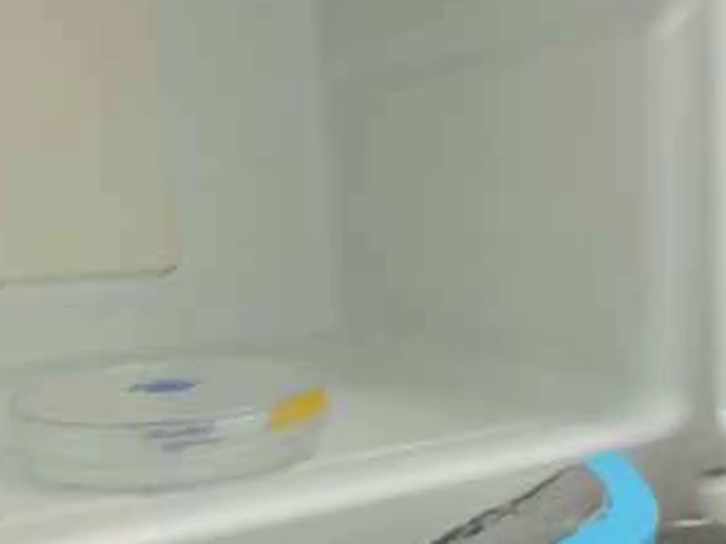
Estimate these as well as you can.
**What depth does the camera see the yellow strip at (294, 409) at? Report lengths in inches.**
Around 15.2 inches

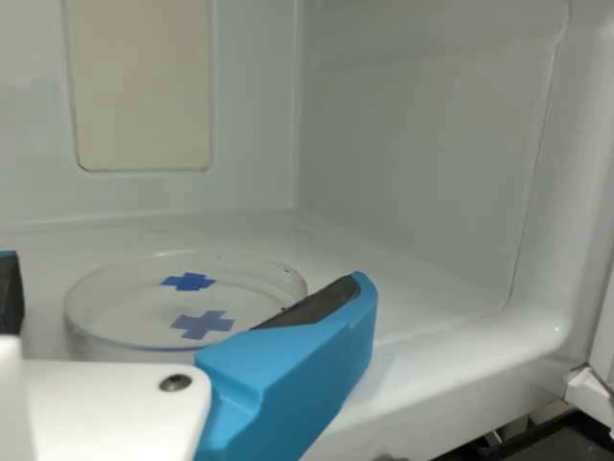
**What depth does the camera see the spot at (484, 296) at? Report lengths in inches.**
Around 8.5 inches

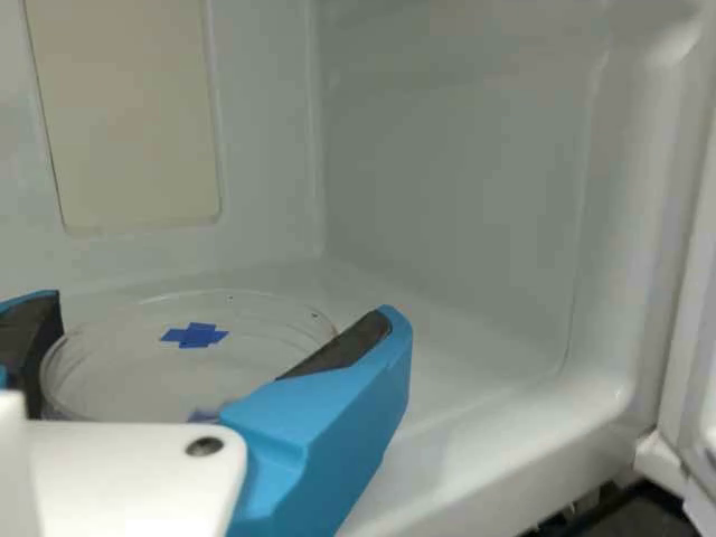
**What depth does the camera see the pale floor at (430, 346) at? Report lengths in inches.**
Around 10.0 inches

